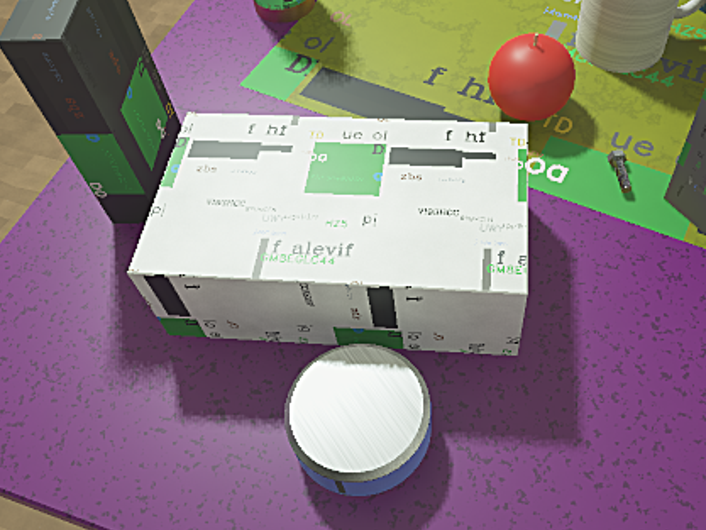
the can at 359,419 camera depth: 0.41 metres
the point at 214,126 z distance from camera: 0.50 metres
the point at 168,248 / the can at 359,419 distance: 0.15 metres
